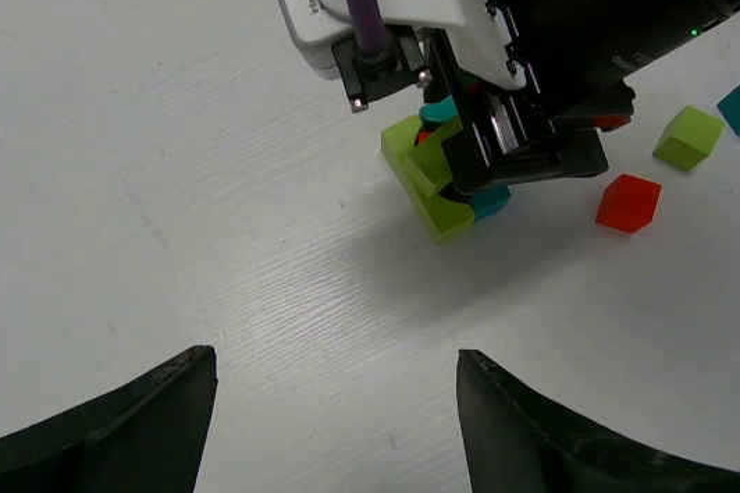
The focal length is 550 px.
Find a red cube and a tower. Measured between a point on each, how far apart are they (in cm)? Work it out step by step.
Red cube: pixel (629, 202), depth ~ 32.2 cm
Tower: pixel (436, 208), depth ~ 32.8 cm
Gap in the image plane ~ 11.4 cm
Depth gap = 32.8 - 32.2 = 0.6 cm
Distance = sqrt(gap in the image plane**2 + depth gap**2) = sqrt(11.4**2 + 0.6**2) = 11.4 cm
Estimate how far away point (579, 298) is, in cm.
33.8
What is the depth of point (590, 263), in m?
0.341
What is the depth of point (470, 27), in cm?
14.8
